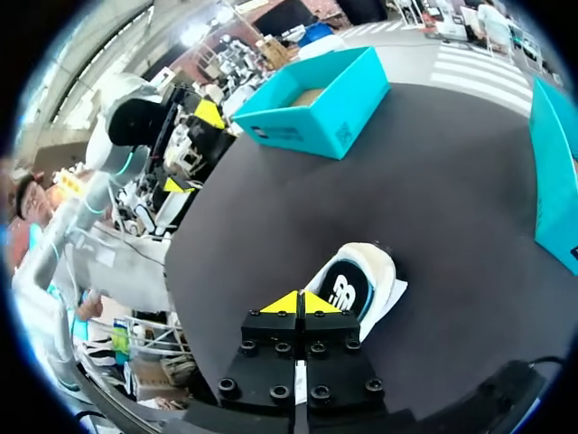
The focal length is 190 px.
Operator: How far back from the lens is the spot at [328, 144]? [inches] A rough figure will do. Answer in JSON.
Robot: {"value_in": 14}
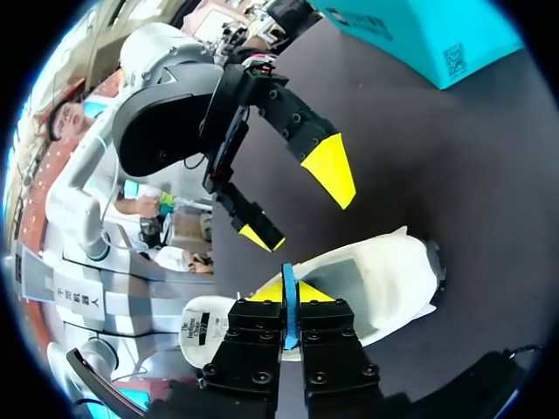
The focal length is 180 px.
Operator: How far back from the lens is the spot at [300, 132]? [inches] A rough figure will do. Answer in JSON.
Robot: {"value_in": 3}
